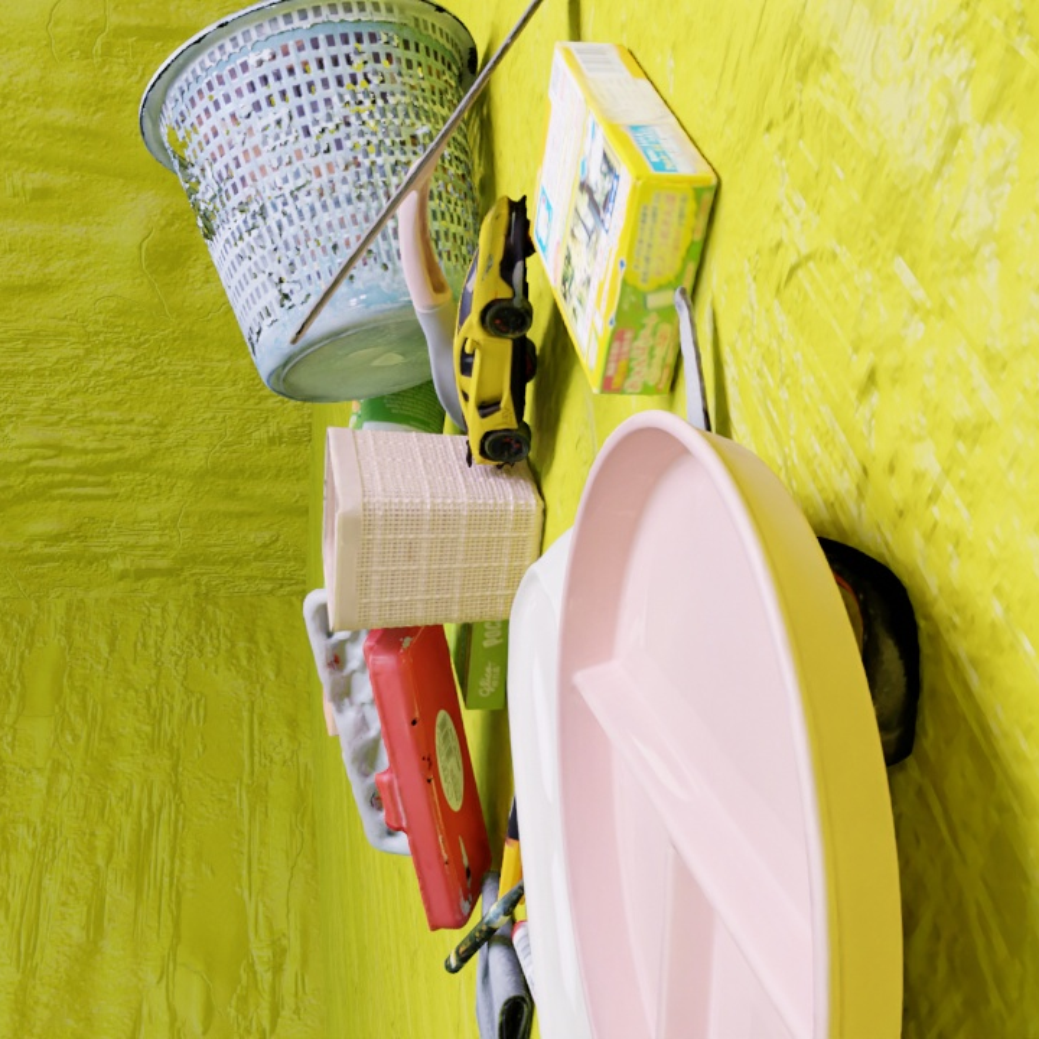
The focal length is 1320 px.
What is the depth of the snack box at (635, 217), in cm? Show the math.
Opposite edges: (638, 64), (595, 389)
Real size across the line of sight: about 12.7 cm
Apparent size = sqrt((638 - 595)^2 + (389 - 64)^2) = 328 px
Distance = focal length * real size / apparent size = 1320 * 12.7 / 328 = 51.1 cm
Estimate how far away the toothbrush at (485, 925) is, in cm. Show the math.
Opposite edges: (524, 887), (447, 972)
Real size across the line of sight: about 6.3 cm
Apparent size = sqrt((524 - 447)^2 + (972 - 887)^2) = 115 px
Distance = focal length * real size / apparent size = 1320 * 6.3 / 115 = 72.3 cm
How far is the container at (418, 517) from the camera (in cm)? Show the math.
Opposite edges: (322, 528), (542, 528)
Real size across the line of sight: about 12.1 cm
Apparent size = 542 - 322 = 220 px
Distance = focal length * real size / apparent size = 1320 * 12.1 / 220 = 72.6 cm
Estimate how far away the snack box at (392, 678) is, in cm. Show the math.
Opposite edges: (323, 695), (458, 695)
Real size across the line of sight: about 10.7 cm
Apparent size = 458 - 323 = 135 px
Distance = focal length * real size / apparent size = 1320 * 10.7 / 135 = 104.6 cm
